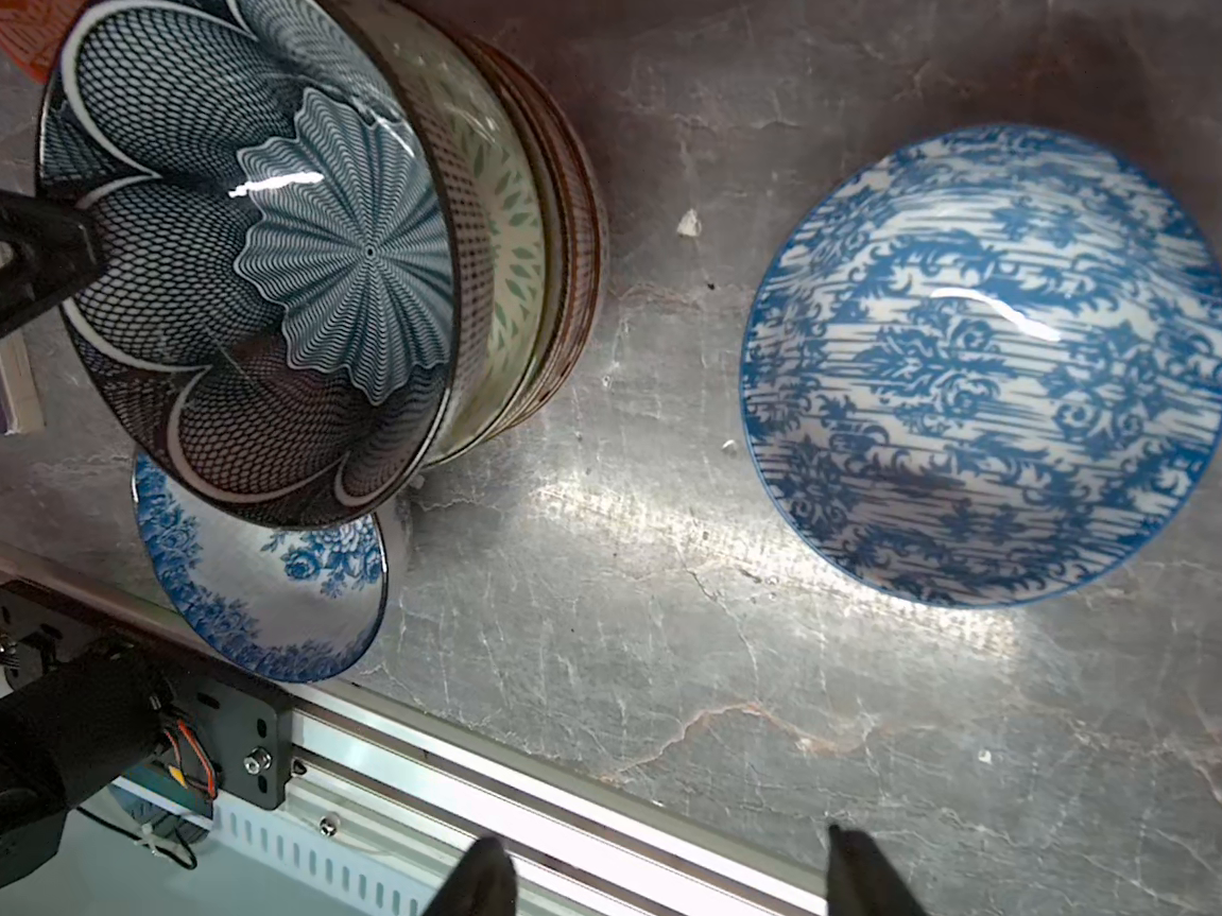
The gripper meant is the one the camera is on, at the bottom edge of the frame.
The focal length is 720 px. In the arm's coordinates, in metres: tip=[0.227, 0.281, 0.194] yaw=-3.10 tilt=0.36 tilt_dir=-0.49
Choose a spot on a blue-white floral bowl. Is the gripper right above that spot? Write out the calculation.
Blue-white floral bowl: pixel (987, 375)
Going straight down, the gripper lands at: (799, 537)
Offset right in the picture ≈ 0.051 m
Offset up in the picture ≈ 0.040 m
Picture right, in the arm's axes = (cos(yaw), sin(yaw)) = (cos(-3.10), sin(-3.10)) = (-0.999, -0.042)
Picture up, in the arm's axes = (-sin(yaw), cos(yaw)) = (0.042, -0.999)
Move = offset right * picture right + offset up * picture up = 0.051 * (-0.999, -0.042) + 0.040 * (0.042, -0.999) = (-0.049, -0.042) m
Goal = tip + move = (0.227, 0.281) + (-0.049, -0.042) = (0.178, 0.239) m
Length of the move = sqrt((-0.049)^2 + (-0.042)^2) = 0.065 m
Lined up (within 0.02 m)? 0.065 >= 0.02, so no
